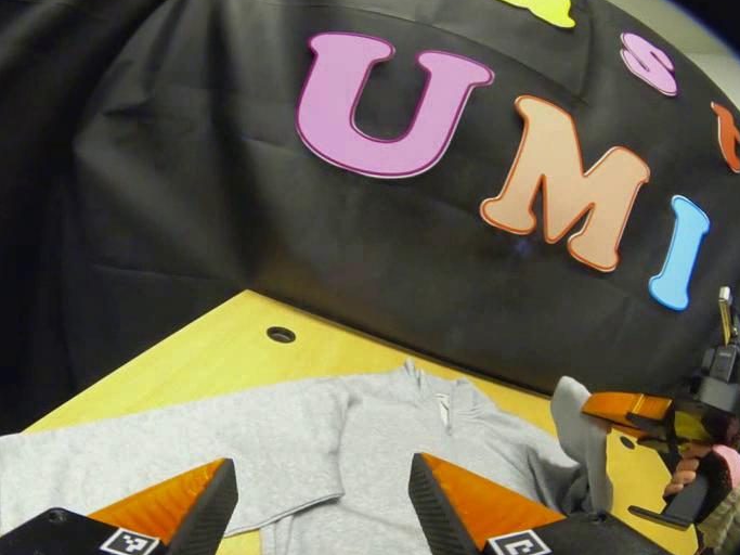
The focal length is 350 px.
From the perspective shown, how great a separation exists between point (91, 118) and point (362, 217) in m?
0.58

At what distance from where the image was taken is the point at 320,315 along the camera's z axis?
67.7 cm

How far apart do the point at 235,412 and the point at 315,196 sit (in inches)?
16.63

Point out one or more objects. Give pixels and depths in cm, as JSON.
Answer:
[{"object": "grey garment", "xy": [383, 479], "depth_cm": 32.2}, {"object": "table", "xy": [198, 355], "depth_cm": 43.1}]

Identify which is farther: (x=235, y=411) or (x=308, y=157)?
(x=308, y=157)

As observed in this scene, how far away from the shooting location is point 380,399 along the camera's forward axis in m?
0.46

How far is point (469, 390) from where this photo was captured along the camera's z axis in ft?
1.77

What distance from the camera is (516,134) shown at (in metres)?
0.53

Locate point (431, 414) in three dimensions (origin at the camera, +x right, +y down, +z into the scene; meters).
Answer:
(0.094, 0.221, 0.459)

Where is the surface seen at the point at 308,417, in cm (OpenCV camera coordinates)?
(-7.2, 19.0, 37.8)

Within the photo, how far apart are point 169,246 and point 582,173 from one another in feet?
2.63

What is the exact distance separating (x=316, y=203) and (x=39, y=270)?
1.925ft

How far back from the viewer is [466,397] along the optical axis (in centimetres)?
52.1

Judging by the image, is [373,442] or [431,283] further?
[431,283]

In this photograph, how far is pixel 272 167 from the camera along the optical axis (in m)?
0.58

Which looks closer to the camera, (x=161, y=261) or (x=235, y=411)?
(x=235, y=411)

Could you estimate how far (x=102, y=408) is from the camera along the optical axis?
0.27 m

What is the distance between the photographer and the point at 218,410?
0.34m
